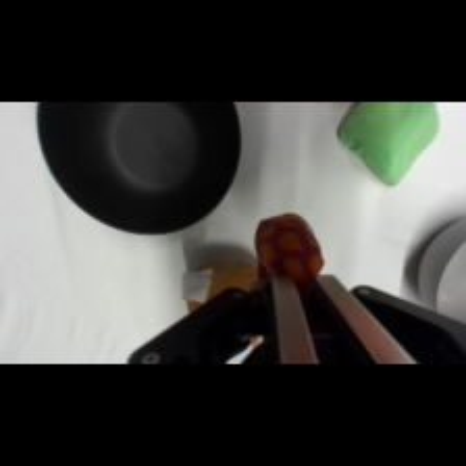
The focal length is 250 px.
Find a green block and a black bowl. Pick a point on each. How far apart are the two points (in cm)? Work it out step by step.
Green block: pixel (390, 136), depth ≈ 26.4 cm
Black bowl: pixel (134, 167), depth ≈ 28.7 cm
Gap across the image ≈ 27.9 cm
Depth gap = 28.7 - 26.4 = 2.3 cm
Total distance = sqrt(gap across the image^2 + depth gap^2) = sqrt(27.9^2 + 2.3^2) = 28.0 cm
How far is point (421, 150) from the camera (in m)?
0.293
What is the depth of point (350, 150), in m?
0.306
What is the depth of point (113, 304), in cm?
33.5
